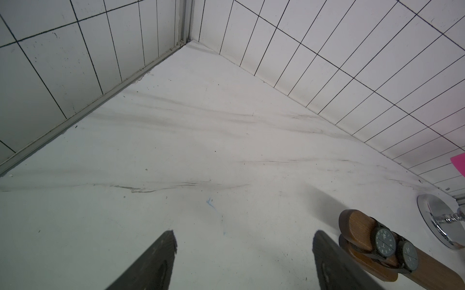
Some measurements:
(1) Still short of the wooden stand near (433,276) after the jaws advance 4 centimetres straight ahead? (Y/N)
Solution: Y
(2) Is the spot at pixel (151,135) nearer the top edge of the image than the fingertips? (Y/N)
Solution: Y.
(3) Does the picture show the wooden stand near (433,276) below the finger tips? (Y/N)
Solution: Y.
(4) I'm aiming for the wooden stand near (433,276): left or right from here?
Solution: From what I can see, right.
